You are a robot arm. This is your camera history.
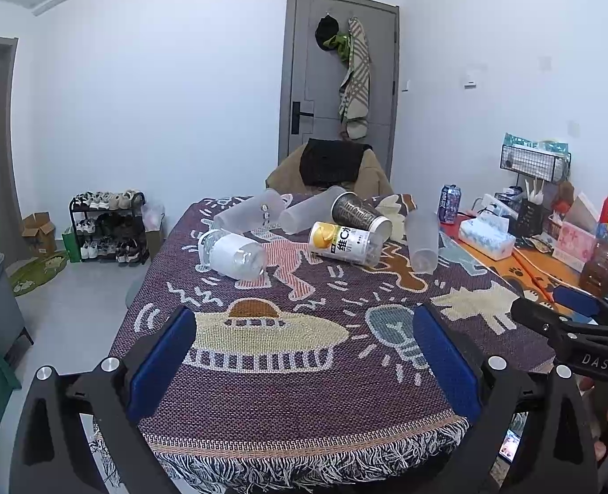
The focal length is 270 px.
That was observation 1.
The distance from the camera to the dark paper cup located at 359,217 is 596 mm.
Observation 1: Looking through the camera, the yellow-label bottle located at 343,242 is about 484 mm away.
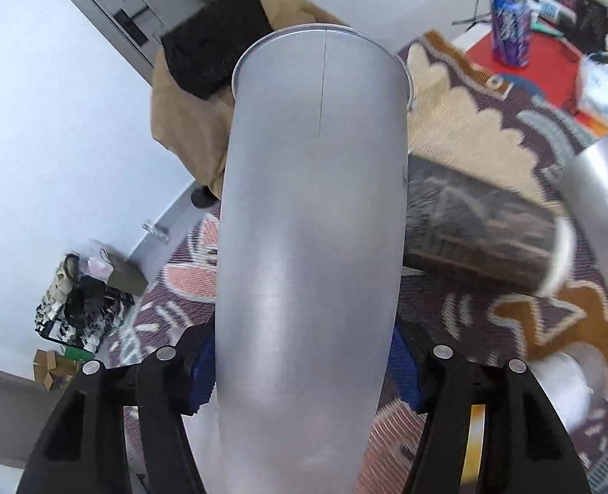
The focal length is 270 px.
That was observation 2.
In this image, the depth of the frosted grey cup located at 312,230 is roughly 81 mm.
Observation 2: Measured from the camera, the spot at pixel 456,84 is 265 mm away.
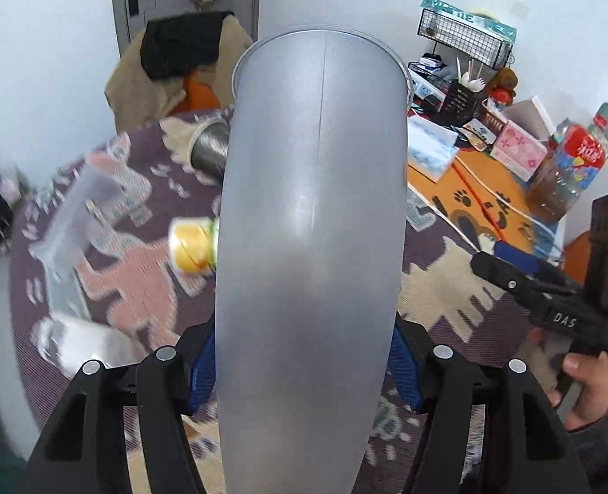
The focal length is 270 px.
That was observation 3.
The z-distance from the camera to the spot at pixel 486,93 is 576 mm.
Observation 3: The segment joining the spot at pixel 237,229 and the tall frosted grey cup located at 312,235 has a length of 26 mm.
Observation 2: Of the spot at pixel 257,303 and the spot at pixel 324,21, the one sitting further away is the spot at pixel 324,21.
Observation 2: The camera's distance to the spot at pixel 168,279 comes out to 289 mm.
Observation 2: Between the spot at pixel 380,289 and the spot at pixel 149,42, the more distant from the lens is the spot at pixel 149,42.
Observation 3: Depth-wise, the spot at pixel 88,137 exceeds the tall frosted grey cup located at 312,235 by 1115 mm.
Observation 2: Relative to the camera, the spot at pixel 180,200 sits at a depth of 1501 mm.
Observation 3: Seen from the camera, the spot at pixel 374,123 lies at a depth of 87 mm.
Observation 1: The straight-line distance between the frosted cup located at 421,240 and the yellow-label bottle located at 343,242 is 157 mm.
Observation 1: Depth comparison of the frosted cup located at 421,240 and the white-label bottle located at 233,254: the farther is the frosted cup.
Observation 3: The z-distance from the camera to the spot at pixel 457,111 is 595 mm.
